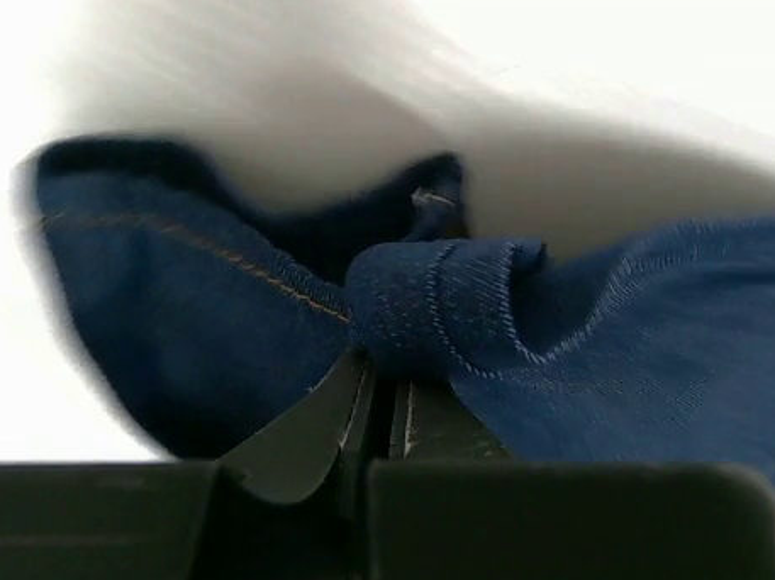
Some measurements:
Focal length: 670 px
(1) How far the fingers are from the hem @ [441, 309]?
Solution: The hem @ [441, 309] is 2.9 centimeters away.
